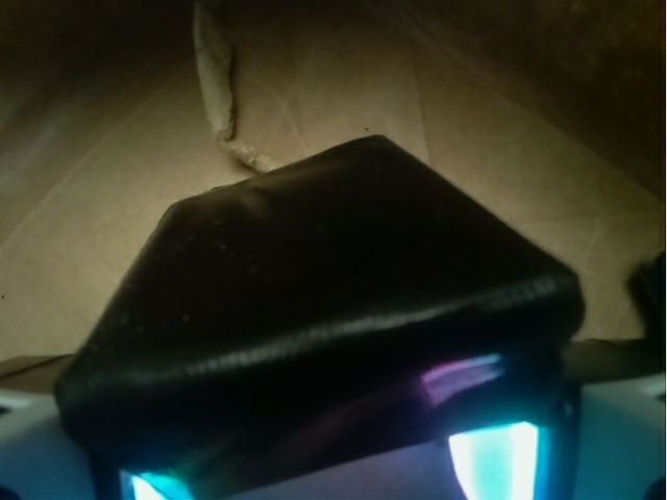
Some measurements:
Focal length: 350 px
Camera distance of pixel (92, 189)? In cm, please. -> 7.8 cm.
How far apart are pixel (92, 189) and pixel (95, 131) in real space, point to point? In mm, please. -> 15 mm.
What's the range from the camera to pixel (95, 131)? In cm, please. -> 8.1 cm.
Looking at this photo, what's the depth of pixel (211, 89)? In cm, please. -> 8.3 cm.
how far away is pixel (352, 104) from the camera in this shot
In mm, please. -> 82 mm.
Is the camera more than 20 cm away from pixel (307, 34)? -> No.
